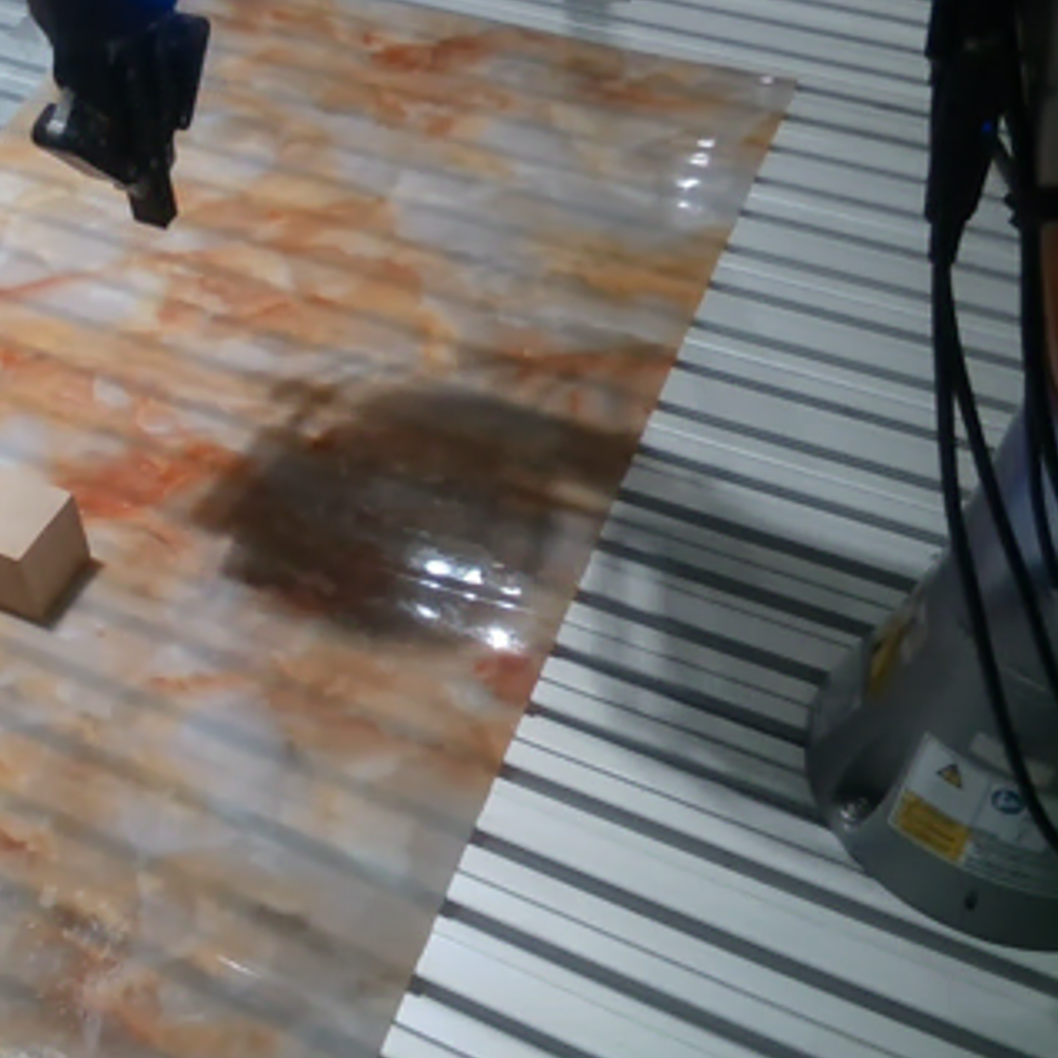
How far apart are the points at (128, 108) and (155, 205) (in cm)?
6.7
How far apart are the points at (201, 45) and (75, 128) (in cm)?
10.7
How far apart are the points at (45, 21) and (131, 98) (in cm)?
5.7
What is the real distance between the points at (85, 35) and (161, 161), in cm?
10.4
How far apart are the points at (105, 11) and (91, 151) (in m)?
0.070
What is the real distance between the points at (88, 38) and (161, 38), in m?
0.052
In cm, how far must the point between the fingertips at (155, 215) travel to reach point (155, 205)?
2.0
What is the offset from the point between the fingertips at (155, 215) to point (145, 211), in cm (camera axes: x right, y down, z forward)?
-0.3, 0.3, -2.2
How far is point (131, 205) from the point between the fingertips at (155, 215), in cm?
2.3
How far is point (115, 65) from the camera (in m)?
0.754
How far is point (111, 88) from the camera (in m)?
0.758
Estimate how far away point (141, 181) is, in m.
0.811
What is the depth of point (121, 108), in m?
0.770
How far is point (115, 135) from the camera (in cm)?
79.0
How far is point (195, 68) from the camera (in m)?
0.812
